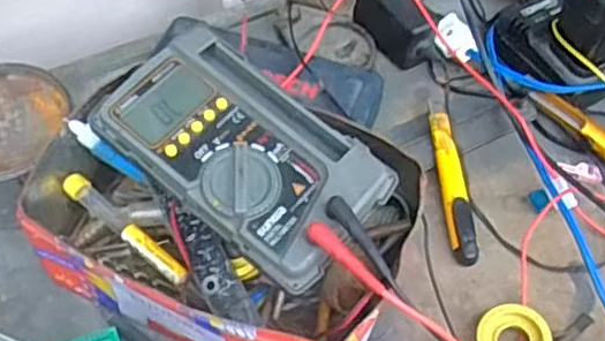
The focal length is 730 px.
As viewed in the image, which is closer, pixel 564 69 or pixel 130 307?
pixel 130 307

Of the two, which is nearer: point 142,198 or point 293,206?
point 293,206

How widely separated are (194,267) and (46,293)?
0.118 metres

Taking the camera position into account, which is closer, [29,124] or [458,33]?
[29,124]

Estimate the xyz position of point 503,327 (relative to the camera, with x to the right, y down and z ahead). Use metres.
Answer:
(0.132, 0.104, 0.478)

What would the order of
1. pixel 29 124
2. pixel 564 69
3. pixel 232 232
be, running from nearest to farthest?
1. pixel 232 232
2. pixel 29 124
3. pixel 564 69

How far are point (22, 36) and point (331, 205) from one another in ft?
1.354

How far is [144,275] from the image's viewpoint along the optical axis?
501 mm

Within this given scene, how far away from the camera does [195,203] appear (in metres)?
0.429

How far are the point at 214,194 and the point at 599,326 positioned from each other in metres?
0.276

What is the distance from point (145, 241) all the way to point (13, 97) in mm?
161

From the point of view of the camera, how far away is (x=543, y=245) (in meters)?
0.531

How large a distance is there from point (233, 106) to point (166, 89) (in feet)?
0.142

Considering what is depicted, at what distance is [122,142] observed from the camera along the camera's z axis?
443mm

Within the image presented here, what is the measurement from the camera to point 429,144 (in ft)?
1.873

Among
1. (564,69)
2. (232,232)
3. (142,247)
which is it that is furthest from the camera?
(564,69)

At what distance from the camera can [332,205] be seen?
41.6cm

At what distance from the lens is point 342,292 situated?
0.446 meters

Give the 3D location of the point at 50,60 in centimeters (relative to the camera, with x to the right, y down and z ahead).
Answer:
(-24.4, -10.6, 71.6)

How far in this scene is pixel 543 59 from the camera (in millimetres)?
589

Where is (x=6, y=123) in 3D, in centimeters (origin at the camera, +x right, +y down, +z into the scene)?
(-21.0, -3.3, 52.6)

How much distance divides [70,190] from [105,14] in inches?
11.12

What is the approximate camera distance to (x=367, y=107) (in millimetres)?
552
